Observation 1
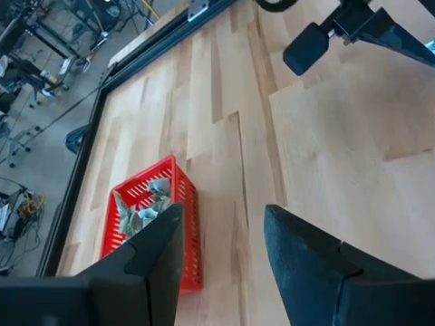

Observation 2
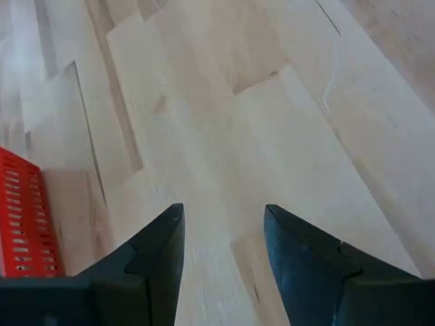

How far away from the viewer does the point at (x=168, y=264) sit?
roughly 7.5 cm
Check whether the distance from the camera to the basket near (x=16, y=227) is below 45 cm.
yes
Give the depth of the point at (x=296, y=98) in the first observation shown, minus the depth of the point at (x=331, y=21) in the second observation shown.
14.8 cm
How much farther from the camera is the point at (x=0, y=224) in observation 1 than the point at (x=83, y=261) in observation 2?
253.7 cm
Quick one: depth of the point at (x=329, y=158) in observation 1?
roughly 28.3 cm
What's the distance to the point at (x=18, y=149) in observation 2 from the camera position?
roughly 30.0 cm
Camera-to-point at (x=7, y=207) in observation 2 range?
roughly 21.1 cm
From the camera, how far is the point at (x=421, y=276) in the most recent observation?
roughly 14.6 cm
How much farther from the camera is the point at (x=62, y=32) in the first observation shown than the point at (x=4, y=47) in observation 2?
351.5 cm
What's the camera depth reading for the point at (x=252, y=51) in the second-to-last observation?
roughly 43.8 cm
